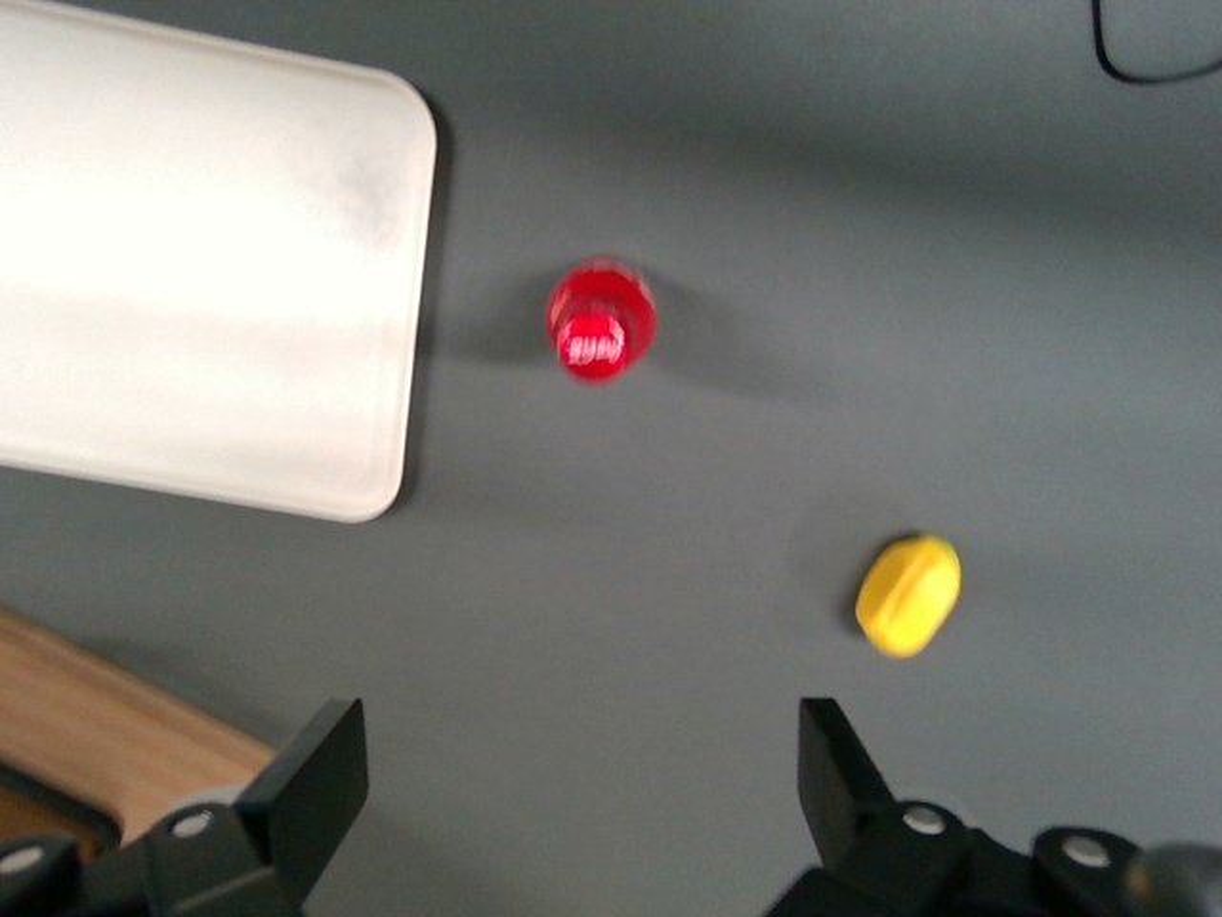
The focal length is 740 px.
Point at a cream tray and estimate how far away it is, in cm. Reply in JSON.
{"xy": [191, 266], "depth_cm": 43.3}
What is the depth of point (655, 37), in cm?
40.1
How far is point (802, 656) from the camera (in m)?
0.52
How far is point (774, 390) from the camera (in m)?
0.46
